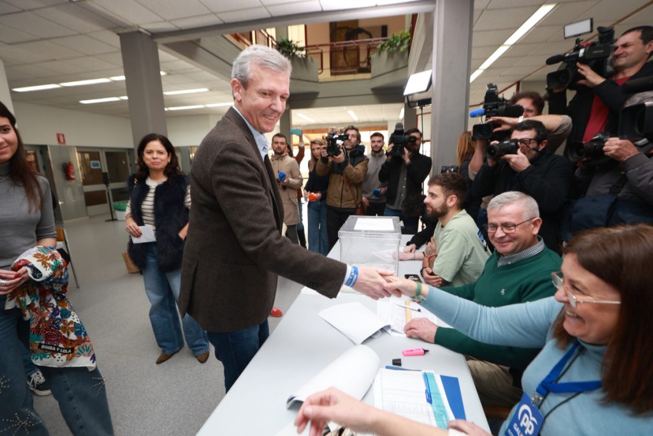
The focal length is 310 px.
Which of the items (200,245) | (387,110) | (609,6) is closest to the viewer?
(200,245)

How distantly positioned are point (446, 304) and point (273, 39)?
8300 millimetres

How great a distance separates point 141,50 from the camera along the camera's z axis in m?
3.66

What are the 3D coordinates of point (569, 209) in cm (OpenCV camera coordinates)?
(125, -5, 162)

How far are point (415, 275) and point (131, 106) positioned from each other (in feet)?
12.9

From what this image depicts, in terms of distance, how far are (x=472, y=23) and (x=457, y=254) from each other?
97.8 inches

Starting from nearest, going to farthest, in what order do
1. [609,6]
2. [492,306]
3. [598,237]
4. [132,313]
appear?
[598,237] < [492,306] < [132,313] < [609,6]

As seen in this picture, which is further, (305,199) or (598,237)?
(305,199)

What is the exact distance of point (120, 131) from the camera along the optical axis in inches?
371

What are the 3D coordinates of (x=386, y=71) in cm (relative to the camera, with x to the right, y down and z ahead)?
(145, -354, 757)

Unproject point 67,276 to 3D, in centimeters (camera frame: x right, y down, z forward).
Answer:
(-105, 24, 127)

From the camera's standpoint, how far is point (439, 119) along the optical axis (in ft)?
9.97

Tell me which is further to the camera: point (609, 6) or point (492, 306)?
point (609, 6)

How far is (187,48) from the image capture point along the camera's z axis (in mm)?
4332

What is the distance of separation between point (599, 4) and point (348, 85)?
5550 millimetres

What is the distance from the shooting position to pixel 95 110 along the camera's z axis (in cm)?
835

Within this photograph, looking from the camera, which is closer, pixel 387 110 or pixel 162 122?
pixel 162 122

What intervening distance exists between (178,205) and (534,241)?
1912mm

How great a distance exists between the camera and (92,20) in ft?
10.9

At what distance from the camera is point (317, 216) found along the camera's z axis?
12.4 feet

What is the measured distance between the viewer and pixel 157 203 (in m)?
1.97

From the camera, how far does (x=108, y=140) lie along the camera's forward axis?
902 cm

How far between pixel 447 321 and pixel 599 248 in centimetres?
49
